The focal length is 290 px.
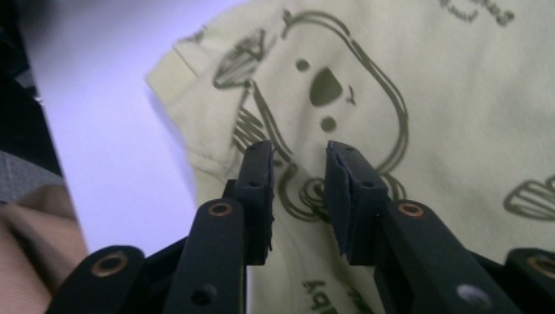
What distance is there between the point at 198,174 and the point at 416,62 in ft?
0.330

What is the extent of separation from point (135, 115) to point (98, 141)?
0.077 ft

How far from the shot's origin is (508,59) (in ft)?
0.362

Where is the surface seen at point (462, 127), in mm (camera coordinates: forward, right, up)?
(110, 72, 11)

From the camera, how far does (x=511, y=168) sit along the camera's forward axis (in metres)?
0.102

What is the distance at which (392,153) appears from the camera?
0.110 metres

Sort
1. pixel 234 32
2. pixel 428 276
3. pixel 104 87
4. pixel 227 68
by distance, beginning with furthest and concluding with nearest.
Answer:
pixel 104 87, pixel 234 32, pixel 227 68, pixel 428 276

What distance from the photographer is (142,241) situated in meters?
0.127

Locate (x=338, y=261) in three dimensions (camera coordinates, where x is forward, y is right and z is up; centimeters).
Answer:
(8.9, 1.9, -3.3)

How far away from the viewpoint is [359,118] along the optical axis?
0.105 m

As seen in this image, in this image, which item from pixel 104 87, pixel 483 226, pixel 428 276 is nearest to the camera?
pixel 428 276

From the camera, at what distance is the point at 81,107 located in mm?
158

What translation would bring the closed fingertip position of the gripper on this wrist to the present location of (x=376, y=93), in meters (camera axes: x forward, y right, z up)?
(0.008, 0.033, 0.033)

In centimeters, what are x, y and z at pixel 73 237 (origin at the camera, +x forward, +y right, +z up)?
(19.5, -14.0, -5.6)

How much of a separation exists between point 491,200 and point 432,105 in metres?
0.042

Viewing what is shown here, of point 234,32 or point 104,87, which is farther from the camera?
point 104,87

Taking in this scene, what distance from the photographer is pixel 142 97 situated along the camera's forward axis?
15.2 cm

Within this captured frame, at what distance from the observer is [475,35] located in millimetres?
116

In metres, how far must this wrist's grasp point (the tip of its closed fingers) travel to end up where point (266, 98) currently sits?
0.032

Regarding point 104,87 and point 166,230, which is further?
point 104,87

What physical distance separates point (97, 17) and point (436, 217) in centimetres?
21.4

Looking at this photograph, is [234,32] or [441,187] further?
[234,32]

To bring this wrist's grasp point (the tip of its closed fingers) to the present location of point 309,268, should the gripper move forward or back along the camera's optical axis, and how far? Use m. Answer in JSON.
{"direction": "back", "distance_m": 0.022}

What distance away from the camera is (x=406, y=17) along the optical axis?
0.124 meters

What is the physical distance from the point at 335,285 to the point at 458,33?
11.3 centimetres

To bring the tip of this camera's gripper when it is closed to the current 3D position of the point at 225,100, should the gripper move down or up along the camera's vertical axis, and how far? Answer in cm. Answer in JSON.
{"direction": "up", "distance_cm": 2.8}
